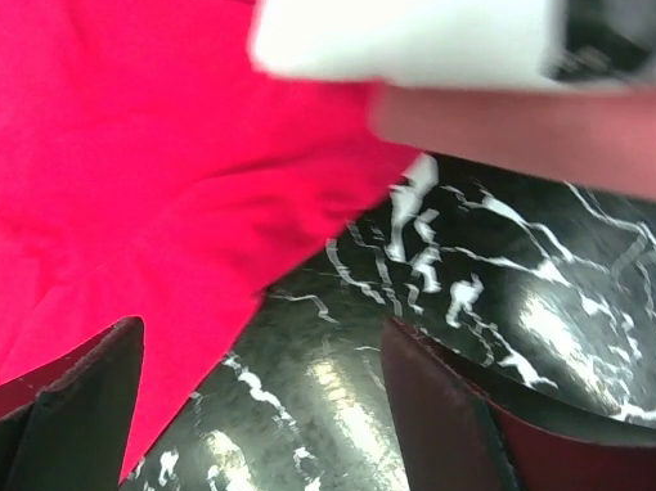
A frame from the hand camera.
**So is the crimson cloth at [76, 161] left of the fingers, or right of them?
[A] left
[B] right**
A

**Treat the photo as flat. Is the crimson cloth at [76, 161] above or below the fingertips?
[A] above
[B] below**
A

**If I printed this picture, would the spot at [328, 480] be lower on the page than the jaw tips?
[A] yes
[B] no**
A

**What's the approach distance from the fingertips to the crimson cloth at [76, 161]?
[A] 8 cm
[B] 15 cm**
B

